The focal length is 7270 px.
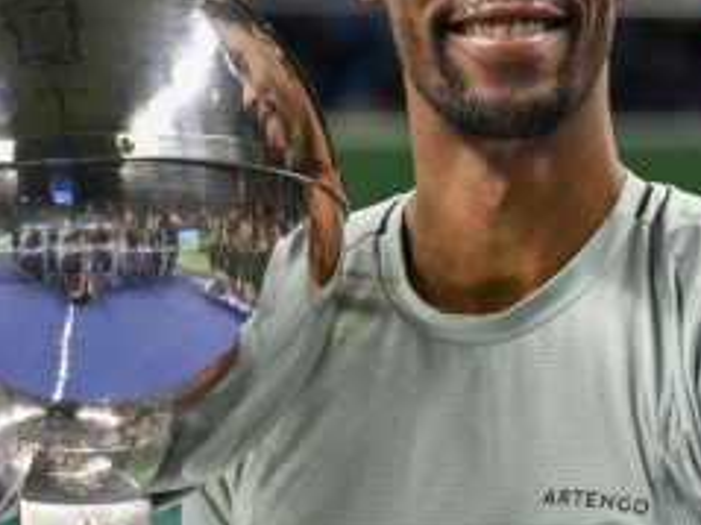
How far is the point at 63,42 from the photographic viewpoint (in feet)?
16.6

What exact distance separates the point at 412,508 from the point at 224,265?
42 cm

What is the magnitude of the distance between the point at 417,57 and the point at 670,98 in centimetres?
1150

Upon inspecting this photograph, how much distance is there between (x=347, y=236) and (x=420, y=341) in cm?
25

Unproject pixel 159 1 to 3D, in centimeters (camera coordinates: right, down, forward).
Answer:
(-13, -18, 516)

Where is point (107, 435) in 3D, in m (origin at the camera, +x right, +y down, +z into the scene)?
(-0.17, 0.12, 5.20)

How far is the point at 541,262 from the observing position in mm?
5642

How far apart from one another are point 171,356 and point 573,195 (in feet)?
1.96

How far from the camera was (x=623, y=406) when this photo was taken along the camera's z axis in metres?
5.48

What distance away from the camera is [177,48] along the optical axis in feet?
16.8

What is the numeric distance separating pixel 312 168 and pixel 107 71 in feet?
0.92

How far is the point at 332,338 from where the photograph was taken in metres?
5.68

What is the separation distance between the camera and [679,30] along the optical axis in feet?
56.3

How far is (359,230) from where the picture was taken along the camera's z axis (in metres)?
5.88

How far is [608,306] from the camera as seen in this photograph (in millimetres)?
5568

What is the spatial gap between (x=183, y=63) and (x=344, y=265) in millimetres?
647

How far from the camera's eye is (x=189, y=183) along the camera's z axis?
200 inches

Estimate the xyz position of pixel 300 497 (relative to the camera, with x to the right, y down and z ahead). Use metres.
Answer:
(-0.04, 0.18, 5.62)
